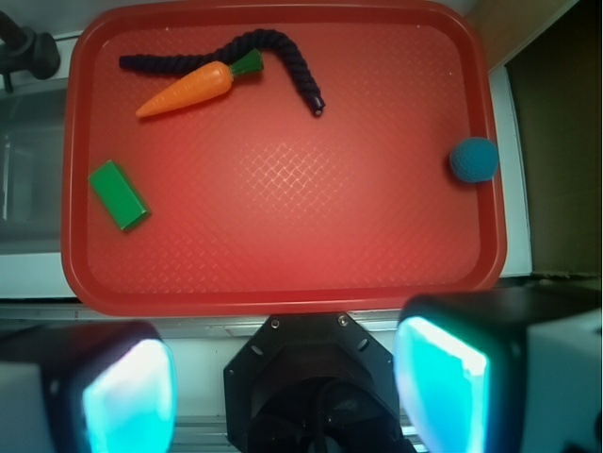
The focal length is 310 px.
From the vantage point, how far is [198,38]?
0.30 metres

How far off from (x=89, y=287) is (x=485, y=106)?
41.7 centimetres

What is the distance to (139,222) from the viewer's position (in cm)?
29.0

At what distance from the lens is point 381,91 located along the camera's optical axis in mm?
302

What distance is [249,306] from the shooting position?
0.898 ft

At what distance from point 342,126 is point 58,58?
0.31 m

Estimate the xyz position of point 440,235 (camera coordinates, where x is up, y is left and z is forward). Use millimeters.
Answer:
(-4, -147, 293)

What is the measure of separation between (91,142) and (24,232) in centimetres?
12.2

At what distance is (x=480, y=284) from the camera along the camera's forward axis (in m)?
0.28

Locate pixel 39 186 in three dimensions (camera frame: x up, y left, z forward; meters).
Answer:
(0.047, 0.259, 0.308)

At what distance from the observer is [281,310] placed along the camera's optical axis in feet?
0.90

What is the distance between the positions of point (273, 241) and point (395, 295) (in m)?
0.12

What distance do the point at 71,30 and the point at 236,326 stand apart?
35.9 cm

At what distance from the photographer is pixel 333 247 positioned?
0.29m

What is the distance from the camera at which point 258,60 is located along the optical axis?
28.3 cm

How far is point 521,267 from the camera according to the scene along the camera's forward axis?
303 mm

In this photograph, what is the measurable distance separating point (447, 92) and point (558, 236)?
0.583ft

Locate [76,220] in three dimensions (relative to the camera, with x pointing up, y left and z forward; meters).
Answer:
(0.010, 0.198, 0.284)
